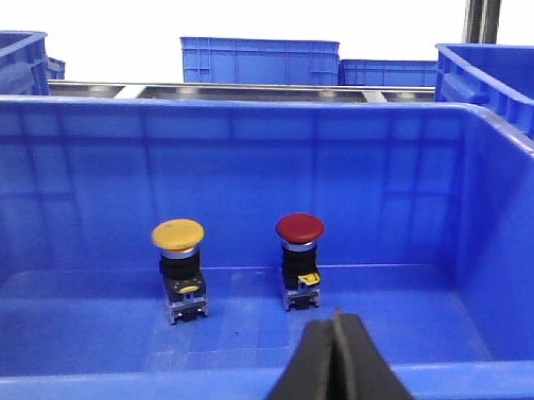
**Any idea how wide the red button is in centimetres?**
3.7 cm

